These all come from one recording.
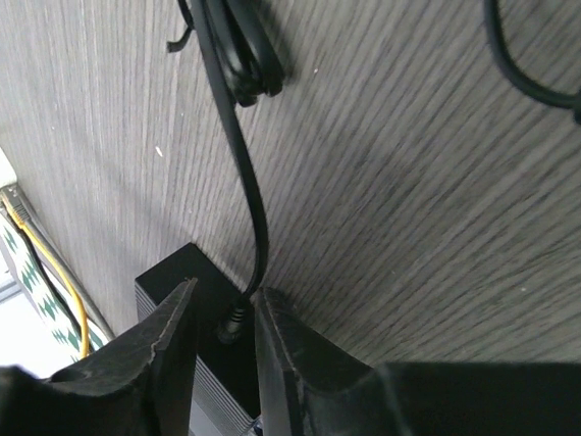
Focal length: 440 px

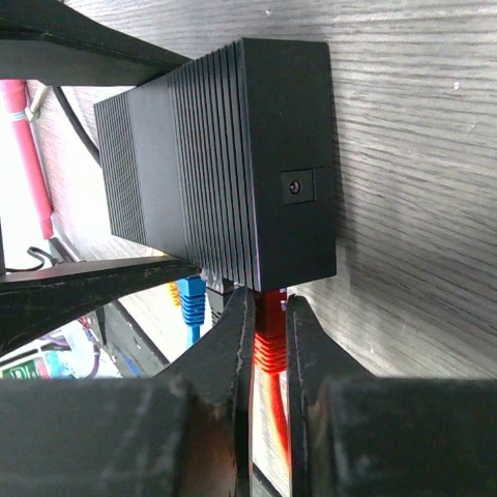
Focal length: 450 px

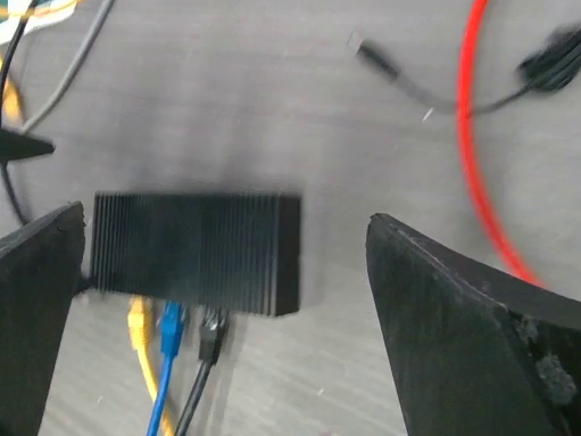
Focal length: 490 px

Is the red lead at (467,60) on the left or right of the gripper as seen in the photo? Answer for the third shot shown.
right
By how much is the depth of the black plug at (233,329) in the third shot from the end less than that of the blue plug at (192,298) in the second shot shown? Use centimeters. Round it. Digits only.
5
